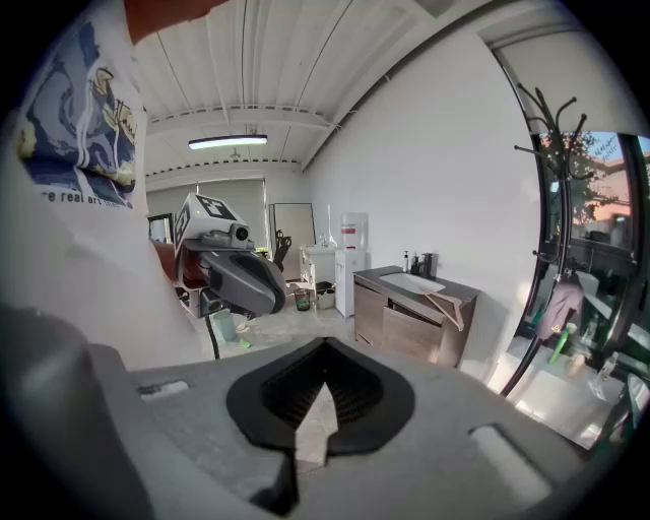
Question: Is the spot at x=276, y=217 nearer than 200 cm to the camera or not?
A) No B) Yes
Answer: A)

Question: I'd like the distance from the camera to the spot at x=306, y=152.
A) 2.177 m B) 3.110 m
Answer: B)

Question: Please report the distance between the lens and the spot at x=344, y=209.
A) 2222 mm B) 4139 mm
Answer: A)

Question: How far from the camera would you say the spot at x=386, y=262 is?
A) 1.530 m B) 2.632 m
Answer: A)

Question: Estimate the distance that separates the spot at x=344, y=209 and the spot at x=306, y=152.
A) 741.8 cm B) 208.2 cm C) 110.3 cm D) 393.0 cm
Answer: B)

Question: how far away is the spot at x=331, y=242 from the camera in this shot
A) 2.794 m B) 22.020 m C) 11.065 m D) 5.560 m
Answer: A)

